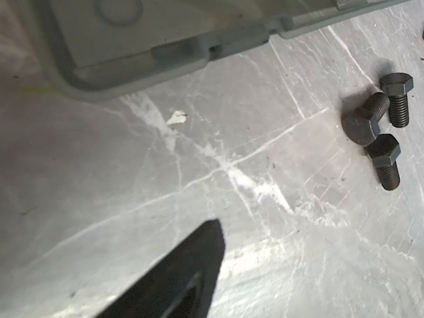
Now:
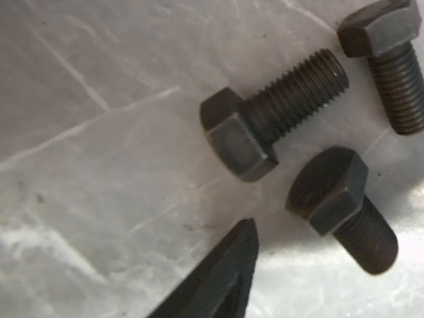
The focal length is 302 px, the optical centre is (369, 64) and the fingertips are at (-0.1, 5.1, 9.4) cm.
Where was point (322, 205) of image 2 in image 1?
[393, 150]
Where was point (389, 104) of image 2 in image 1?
[393, 115]
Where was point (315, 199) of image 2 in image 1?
[391, 148]
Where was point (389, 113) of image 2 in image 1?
[392, 118]
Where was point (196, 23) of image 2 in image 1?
[335, 79]
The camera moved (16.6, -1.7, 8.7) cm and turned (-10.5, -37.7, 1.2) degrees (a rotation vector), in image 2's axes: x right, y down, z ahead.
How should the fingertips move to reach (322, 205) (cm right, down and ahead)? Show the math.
Match in image 1: (393, 150)
Lens distortion: small
Without the rotation = (393, 150) rotated by (10.5, 37.7, -1.2) degrees = (639, 106)
Disparity in x = 639 - 322 = 317 px
Pixels from centre = 639 - 369 = 270 px
Depth = (focal length * move right - pixels from centre * move ahead) / disparity = (302 * 16.6 - 270 * 8.7) / 317 = (5013.2 - 2349) / 317 = 2664.2 / 317 = 8.4 cm
Right of the camera ≈ -1.3 cm
Down from the camera ≈ 3.7 cm
Offset = (right, down, depth) - fingertips = (-1.3, 3.7, 8.4) - (-0.1, 5.1, 9.4) = (-1.2, -1.4, -1.0) cm
Between the fingers? maybe
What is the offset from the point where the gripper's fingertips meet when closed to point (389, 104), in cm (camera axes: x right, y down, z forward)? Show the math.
Match in image 1: (393, 115)
Lens distortion: small
Without the rotation = (393, 115) rotated by (10.5, 37.7, -1.2) degrees = (642, 61)
Disparity in x = 642 - 389 = 253 px
Pixels from centre = 642 - 369 = 273 px
Depth = (focal length * move right - pixels from centre * move ahead) / disparity = (302 * 16.6 - 273 * 8.7) / 253 = (5013.2 - 2375.1) / 253 = 2638.1 / 253 = 10.4 cm
Right of the camera = (x - centre x) * depth / focal length = (389 - 369) * 10.4 / 302 = 0.7 cm
Down from the camera = (y - centre y) * depth / focal length = (104 - 64) * 10.4 / 302 = 1.4 cm
Offset = (right, down, depth) - fingertips = (0.7, 1.4, 10.4) - (-0.1, 5.1, 9.4) = (0.8, -3.7, 1.0) cm
Between the fingers? no
